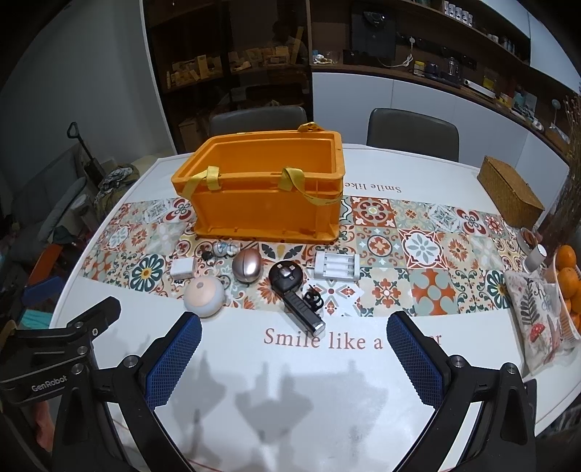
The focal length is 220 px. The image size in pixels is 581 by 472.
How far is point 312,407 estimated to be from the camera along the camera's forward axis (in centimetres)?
24.2

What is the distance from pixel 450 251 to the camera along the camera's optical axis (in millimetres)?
383

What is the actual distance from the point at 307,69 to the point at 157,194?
0.88 meters

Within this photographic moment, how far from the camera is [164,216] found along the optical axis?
506mm

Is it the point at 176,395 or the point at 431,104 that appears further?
the point at 431,104

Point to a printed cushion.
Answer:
(537, 320)

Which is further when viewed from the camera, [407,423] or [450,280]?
[450,280]

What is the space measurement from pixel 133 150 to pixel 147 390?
212.5 centimetres

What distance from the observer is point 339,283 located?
360 mm

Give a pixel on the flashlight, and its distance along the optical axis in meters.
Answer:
(303, 314), 0.299 meters

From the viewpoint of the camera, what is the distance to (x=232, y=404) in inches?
9.68

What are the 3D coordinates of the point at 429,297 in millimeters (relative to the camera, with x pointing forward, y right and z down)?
(327, 231, 80)

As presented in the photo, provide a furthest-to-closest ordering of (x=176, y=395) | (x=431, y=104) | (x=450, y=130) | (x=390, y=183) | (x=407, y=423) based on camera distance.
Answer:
(x=431, y=104) > (x=450, y=130) > (x=390, y=183) > (x=176, y=395) > (x=407, y=423)

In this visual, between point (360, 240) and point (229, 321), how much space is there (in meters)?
0.28

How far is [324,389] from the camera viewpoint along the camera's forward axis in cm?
25.8

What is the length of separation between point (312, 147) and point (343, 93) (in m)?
0.69

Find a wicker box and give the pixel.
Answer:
(510, 191)

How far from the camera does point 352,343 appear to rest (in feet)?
0.97

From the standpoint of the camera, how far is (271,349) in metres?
0.30

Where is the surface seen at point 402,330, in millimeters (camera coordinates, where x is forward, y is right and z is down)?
(93, 52, 38)
